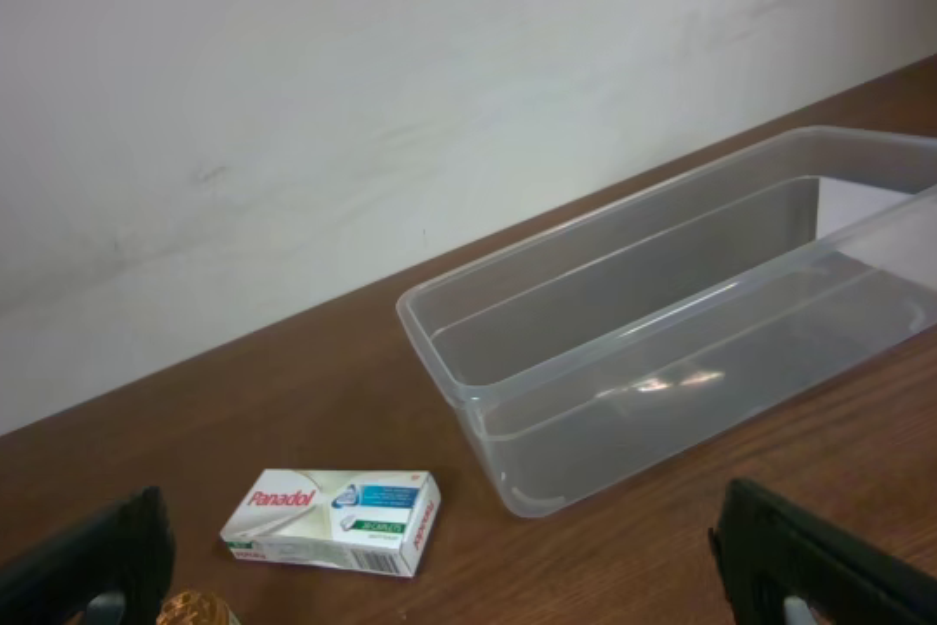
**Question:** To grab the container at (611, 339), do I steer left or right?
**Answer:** right

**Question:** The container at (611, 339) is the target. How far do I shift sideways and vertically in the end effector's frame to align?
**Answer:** right: 7.3 cm and down: 5.1 cm

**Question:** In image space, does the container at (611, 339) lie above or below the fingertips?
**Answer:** above

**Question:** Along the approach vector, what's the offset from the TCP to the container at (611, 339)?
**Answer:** 15.4 cm

